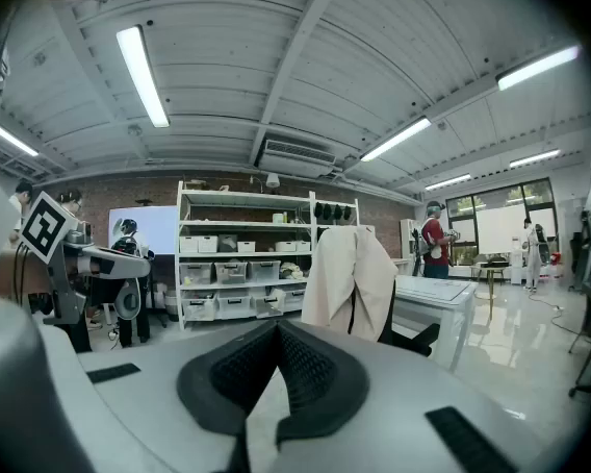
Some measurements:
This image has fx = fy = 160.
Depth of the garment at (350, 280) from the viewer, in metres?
Approximately 0.579 metres.

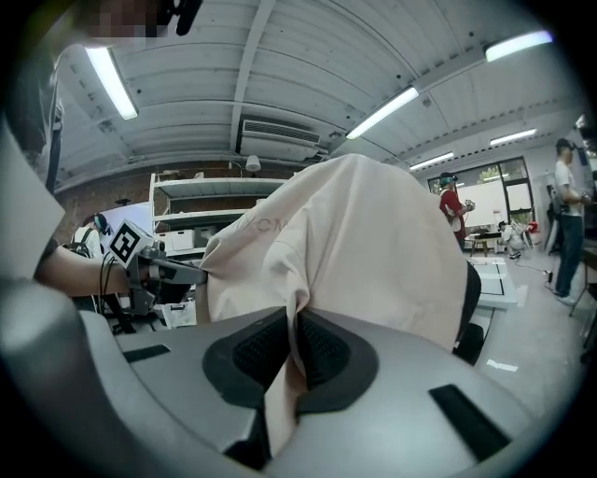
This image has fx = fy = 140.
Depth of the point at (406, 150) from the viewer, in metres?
Approximately 2.855 metres.

